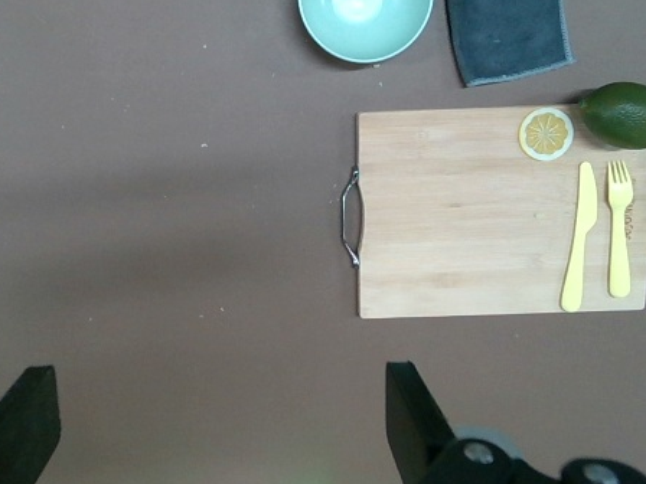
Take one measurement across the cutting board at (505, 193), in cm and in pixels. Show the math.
True size ~ 23.6 cm
Endpoints: (503, 108), (510, 313)
Size in pixels = sqrt((510 - 503)**2 + (313 - 108)**2) = 205 px
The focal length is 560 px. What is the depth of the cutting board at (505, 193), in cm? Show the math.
Depth = focal length * true size / size in pixels = 560 * 23.6 / 205 = 64.5 cm
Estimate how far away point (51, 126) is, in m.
0.620
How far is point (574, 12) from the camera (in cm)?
59.6
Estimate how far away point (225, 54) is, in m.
0.606
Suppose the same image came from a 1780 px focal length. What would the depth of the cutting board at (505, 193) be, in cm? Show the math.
Depth = focal length * true size / size in pixels = 1780 * 23.6 / 205 = 204.9 cm
